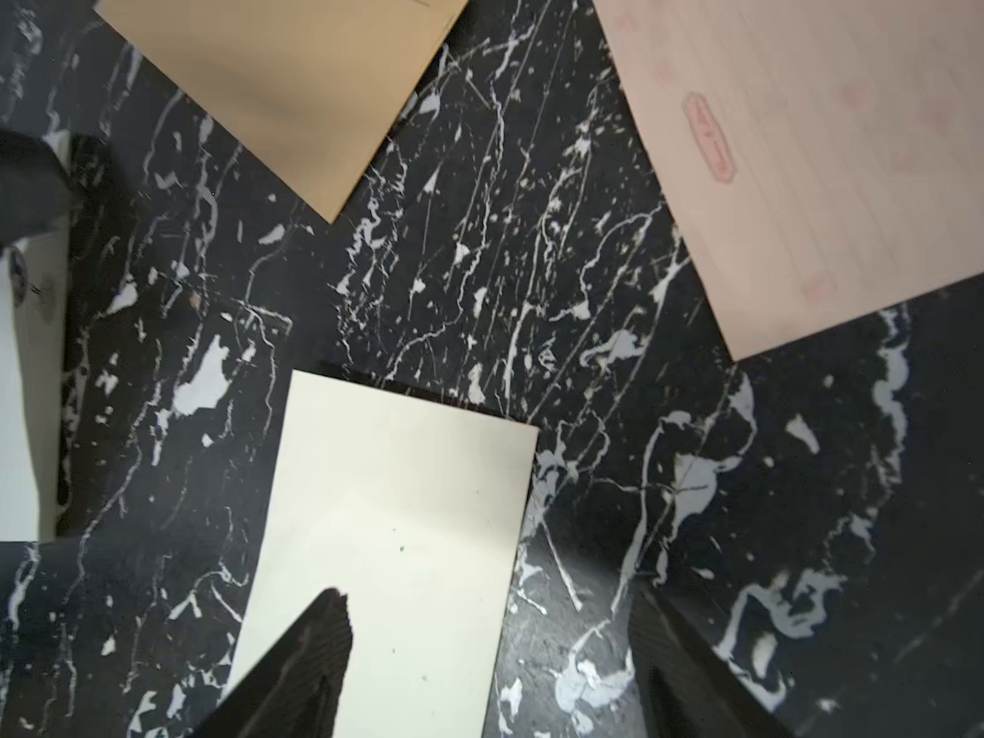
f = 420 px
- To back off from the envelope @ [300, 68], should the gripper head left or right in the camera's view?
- right
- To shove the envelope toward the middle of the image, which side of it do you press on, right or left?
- left
